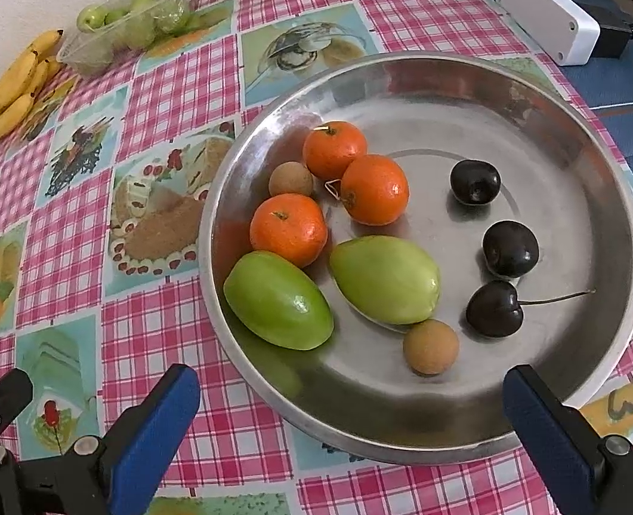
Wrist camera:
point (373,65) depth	21.4 cm
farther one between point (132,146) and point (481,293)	point (132,146)
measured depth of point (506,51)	24.1 cm
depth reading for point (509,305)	15.0 cm
